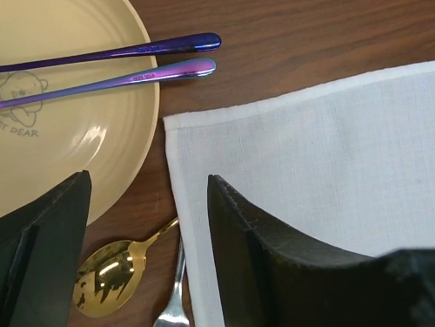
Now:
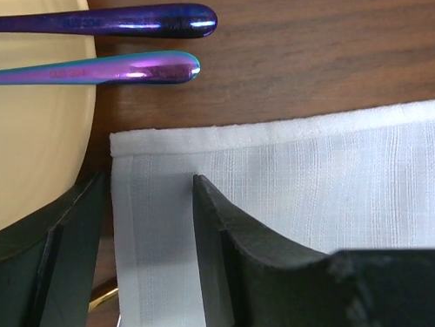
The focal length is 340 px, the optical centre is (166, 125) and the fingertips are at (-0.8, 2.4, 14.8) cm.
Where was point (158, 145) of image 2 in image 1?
[192, 121]
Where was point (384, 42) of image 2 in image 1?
[315, 45]
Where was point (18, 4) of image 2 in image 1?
[101, 46]
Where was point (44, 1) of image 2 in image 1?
[116, 43]
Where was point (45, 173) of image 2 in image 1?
[129, 141]
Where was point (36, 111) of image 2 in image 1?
[117, 106]
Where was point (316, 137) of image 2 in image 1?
[284, 106]
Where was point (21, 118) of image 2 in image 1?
[108, 112]
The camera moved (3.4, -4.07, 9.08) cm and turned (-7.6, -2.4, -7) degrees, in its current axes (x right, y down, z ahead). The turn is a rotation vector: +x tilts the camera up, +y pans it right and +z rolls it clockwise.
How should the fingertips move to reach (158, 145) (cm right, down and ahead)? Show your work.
Match in image 1: (192, 121)
Lens distortion: small
Corrected for the turn = (192, 121) rotated by (7.6, 2.4, 7) degrees = (210, 80)
Shift in y = 80 - 145 = -65 px
Pixels from centre = 80 - 125 = -45 px
Depth = (focal length * move down - pixels from centre * move ahead) / shift = (340 * (-4.07) - (-45) * 9.08) / (-65) = (-1383.8 - (-408.6)) / (-65) = -975.2 / (-65) = 15.0 cm
Right of the camera = (x - centre x) * depth / focal length = (158 - 166) * 15.0 / 340 = -0.4 cm
Down from the camera = (y - centre y) * depth / focal length = (145 - 125) * 15.0 / 340 = 0.9 cm
Offset = (right, down, depth) - fingertips = (-0.4, 0.9, 15.0) - (-0.8, 2.4, 14.8) = (0.4, -1.5, 0.2) cm
Between the fingers? maybe
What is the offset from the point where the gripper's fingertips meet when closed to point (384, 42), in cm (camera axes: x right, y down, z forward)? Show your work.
Match in image 1: (315, 45)
Lens distortion: small
Corrected for the turn = (315, 45) rotated by (7.6, 2.4, 7) degrees = (350, 15)
Shift in x = 350 - 384 = -34 px
Pixels from centre = 350 - 166 = 184 px
Depth = (focal length * move right - pixels from centre * move ahead) / shift = (340 * 3.4 - 184 * 9.08) / (-34) = (1156 - 1670.72) / (-34) = -514.72 / (-34) = 15.1 cm
Right of the camera ~ 9.9 cm
Down from the camera ~ -3.7 cm
Offset = (right, down, depth) - fingertips = (9.9, -3.7, 15.1) - (-0.8, 2.4, 14.8) = (10.7, -6.1, 0.3) cm
Between the fingers? no
